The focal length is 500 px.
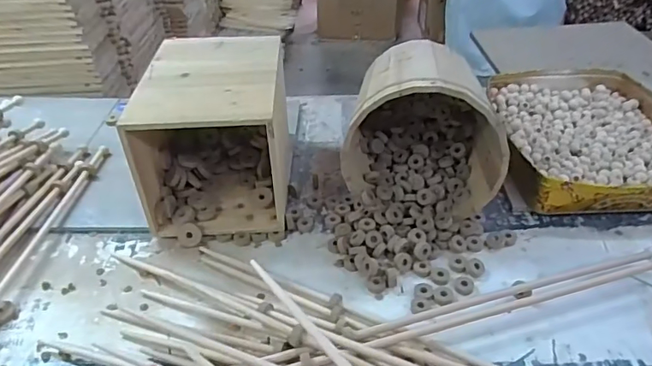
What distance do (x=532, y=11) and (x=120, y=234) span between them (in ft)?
6.491

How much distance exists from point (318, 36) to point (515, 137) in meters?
1.938

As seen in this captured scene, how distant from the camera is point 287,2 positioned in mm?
2504

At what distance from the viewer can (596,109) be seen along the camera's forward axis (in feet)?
3.015

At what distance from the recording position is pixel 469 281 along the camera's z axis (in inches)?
26.12

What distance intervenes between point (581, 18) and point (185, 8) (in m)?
1.821

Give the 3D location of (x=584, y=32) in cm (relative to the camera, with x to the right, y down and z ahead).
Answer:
(79.8, -46.5, 153.5)

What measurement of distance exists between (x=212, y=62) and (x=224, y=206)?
0.725ft

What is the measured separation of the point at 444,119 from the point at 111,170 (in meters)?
0.578

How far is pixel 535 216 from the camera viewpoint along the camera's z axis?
0.757 m

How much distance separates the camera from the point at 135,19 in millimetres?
1380

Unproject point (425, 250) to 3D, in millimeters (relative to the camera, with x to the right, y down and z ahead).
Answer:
(139, 93, 693)

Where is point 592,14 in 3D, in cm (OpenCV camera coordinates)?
(124.6, -79.0, 233.0)

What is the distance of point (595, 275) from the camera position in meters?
0.655

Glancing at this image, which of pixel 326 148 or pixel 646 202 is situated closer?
pixel 646 202

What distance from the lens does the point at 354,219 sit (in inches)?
29.66

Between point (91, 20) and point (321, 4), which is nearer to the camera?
point (91, 20)

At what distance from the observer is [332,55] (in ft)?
8.192

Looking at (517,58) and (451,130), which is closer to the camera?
(451,130)

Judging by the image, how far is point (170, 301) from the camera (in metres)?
0.660

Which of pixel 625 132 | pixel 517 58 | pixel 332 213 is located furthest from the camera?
pixel 517 58

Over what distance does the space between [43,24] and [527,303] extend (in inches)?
43.13

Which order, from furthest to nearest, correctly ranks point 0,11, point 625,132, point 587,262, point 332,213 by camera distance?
point 0,11, point 625,132, point 332,213, point 587,262
